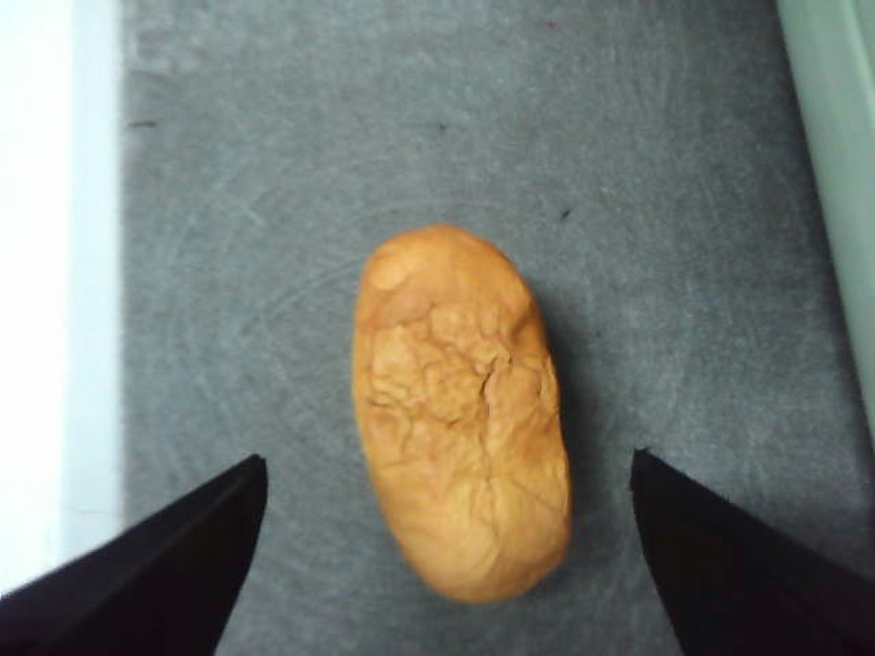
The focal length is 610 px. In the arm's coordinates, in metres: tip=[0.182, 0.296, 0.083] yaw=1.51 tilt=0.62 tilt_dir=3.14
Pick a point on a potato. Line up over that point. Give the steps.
Potato: pixel (457, 412)
Where the gripper would land: (455, 475)
Offset right in the picture: about 0.000 m
Offset up in the picture: about 0.014 m
Picture right, in the arm's axes = (cos(yaw), sin(yaw)) = (cos(1.51), sin(1.51)) = (0.061, 0.998)
Picture up, in the arm's axes = (-sin(yaw), cos(yaw)) = (-0.998, 0.061)
Move = offset right * picture right + offset up * picture up = 0.000 * (0.061, 0.998) + 0.014 * (-0.998, 0.061) = (-0.014, 0.001) m
New position = tip + move = (0.182, 0.296) + (-0.014, 0.001) = (0.168, 0.297) m
Length of the move = sqrt((-0.014)^2 + 0.001^2) = 0.014 m
Lined up before the move (within 0.02 m)? 0.014 < 0.02, so yes
